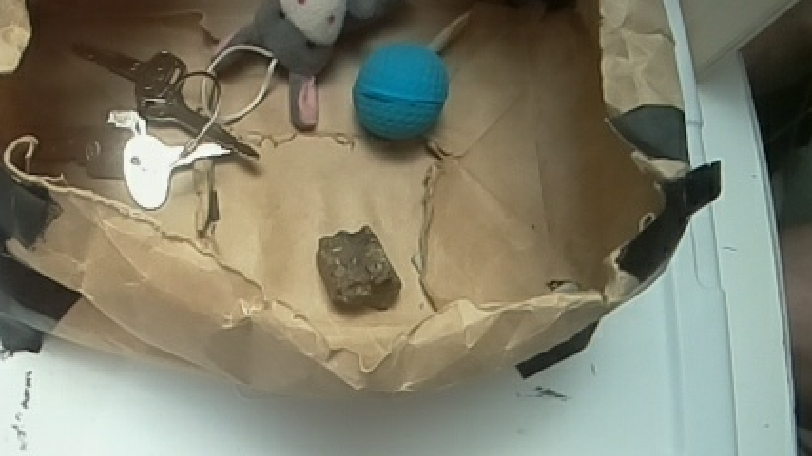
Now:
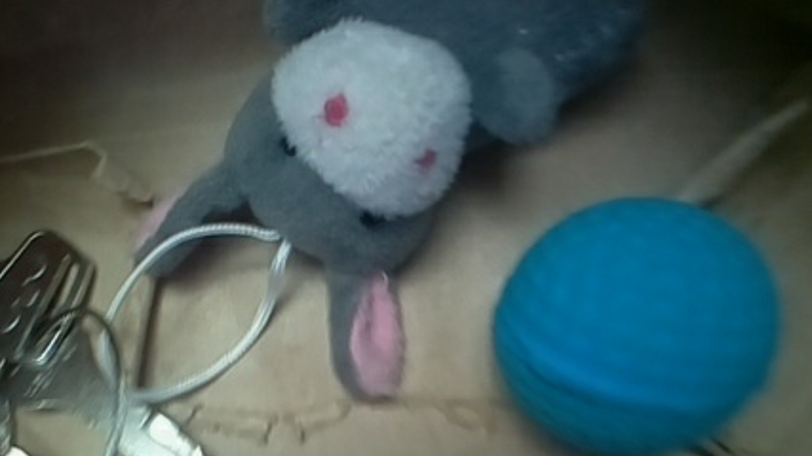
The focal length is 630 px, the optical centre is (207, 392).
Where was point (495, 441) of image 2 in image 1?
[354, 149]
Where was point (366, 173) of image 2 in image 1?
[310, 22]
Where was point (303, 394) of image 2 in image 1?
[276, 128]
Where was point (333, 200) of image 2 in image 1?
[297, 34]
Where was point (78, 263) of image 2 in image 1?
[180, 66]
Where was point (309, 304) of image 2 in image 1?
[279, 93]
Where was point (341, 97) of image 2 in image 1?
out of view
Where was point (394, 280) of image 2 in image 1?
[316, 81]
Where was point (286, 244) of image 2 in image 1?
[275, 59]
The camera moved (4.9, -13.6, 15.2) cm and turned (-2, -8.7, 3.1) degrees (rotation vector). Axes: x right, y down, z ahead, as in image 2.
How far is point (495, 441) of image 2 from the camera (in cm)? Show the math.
Match in image 1: (354, 149)
Lens distortion: small
Corrected for the turn = (354, 149) rotated by (2, 8.7, -3.1) degrees = (447, 100)
Shift in y = 100 − 441 = -341 px
Pixels from centre = 100 − 392 = -292 px
Depth = (focal length × move down − pixels from centre × move ahead) / shift = (630 × (-13.6) − (-292) × 15.2) / (-341) = (-8568 − (-4438.4)) / (-341) = -4129.6 / (-341) = 12.1 cm
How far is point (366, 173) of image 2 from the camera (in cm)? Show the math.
Match in image 1: (310, 22)
Lens distortion: too large to triangulate
Depth ≈ 9.2 cm
